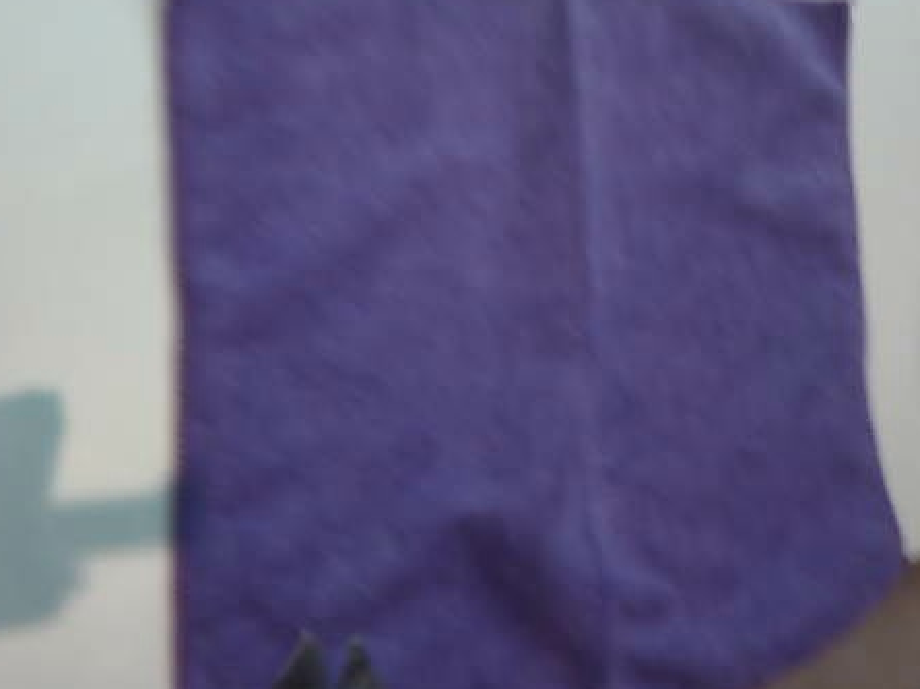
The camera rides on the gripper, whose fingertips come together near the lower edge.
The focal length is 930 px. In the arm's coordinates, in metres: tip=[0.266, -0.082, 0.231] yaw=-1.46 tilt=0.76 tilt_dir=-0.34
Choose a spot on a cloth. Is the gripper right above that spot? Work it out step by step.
Cloth: at (529, 326)
Spot straight below the gripper: (126, 529)
Error right in the image: about 0.137 m
Error up in the image: about 0.070 m
Image right, in the arm's axes = (cos(yaw), sin(yaw)) = (cos(-1.46), sin(-1.46)) = (0.111, -0.994)
Image up, in the arm's axes = (-sin(yaw), cos(yaw)) = (0.994, 0.111)
Move = error right * image right + error up * image up = 0.137 * (0.111, -0.994) + 0.070 * (0.994, 0.111) = (0.085, -0.128) m
Target = tip + move = (0.266, -0.082) + (0.085, -0.128) = (0.351, -0.210) m
Distance to move = sqrt(0.085^2 + (-0.128)^2) = 0.154 m
Lined up (within 0.02 m)? 0.154 >= 0.02, so no
